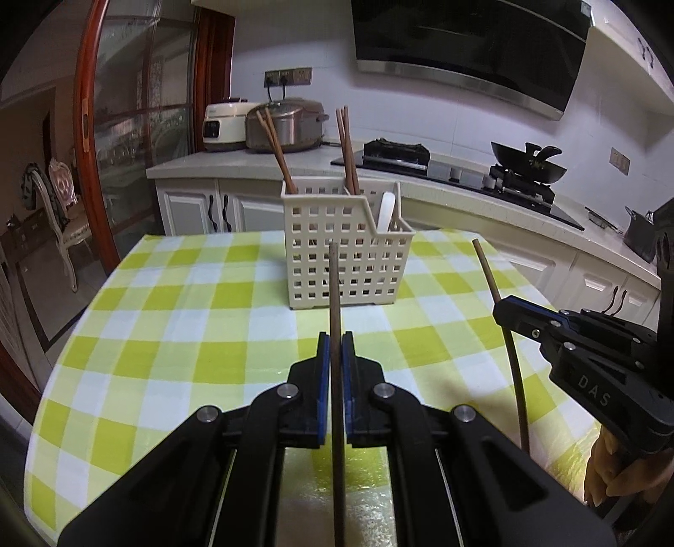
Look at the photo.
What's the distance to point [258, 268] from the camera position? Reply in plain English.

The depth of point [258, 268] is 397 millimetres.

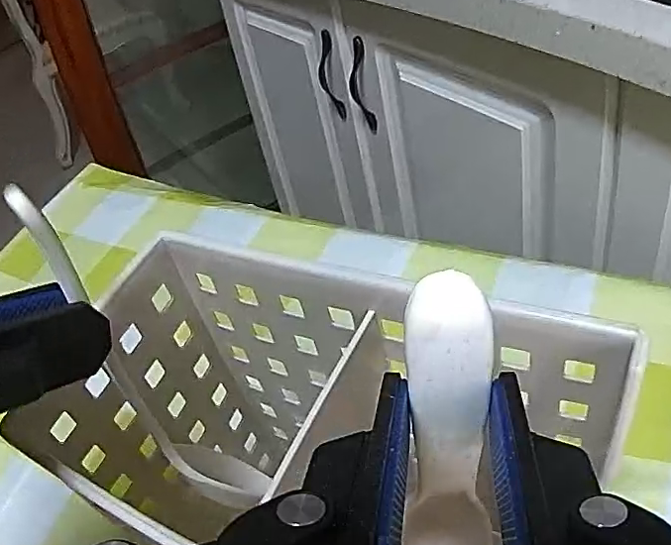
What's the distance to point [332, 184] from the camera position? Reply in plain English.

The depth of point [332, 184] is 987 millimetres.

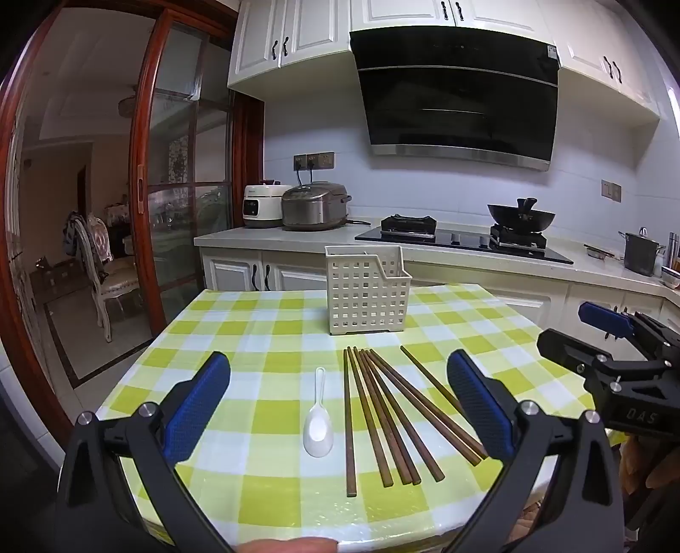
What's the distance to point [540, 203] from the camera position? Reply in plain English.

The depth of point [540, 203] is 1010 millimetres.

